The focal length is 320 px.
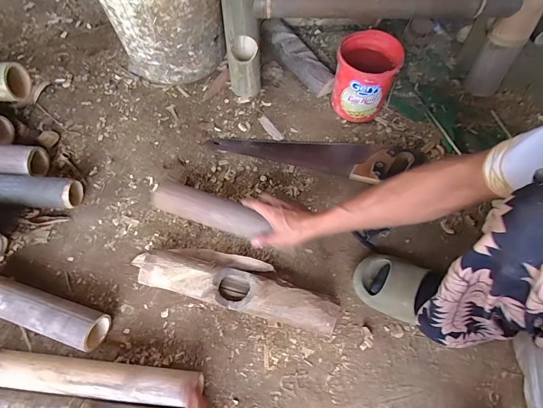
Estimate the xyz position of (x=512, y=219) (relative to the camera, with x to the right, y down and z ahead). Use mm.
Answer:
(209, 13, 280)

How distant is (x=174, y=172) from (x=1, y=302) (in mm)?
392

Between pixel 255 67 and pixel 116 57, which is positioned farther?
pixel 116 57

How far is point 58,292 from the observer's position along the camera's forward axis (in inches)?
24.70

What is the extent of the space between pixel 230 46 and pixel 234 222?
1.395 ft

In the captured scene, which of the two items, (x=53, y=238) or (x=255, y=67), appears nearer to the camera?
(x=53, y=238)

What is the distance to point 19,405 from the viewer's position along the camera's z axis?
503 millimetres

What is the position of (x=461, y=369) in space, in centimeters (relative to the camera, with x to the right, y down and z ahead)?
(34.4, 29.9, 58.4)

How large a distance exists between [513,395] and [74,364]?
29.83 inches

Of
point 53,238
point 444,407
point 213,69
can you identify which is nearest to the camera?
point 444,407

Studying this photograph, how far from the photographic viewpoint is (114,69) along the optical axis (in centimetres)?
89.1

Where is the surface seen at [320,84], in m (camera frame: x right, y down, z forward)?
(0.126, -0.304, 0.828)

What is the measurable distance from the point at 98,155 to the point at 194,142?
0.757 ft

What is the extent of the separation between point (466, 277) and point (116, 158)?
743 mm

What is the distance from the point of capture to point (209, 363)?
23.03 inches

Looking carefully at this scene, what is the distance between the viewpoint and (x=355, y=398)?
564 mm

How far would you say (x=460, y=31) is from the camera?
3.104ft

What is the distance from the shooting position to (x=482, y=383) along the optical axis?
57.4cm

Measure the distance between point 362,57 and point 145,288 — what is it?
2.344ft

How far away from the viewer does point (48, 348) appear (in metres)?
0.57

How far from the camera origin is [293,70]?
0.86 m

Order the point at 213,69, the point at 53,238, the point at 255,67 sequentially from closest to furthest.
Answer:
the point at 53,238 < the point at 255,67 < the point at 213,69

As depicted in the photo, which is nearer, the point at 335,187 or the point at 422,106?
the point at 335,187
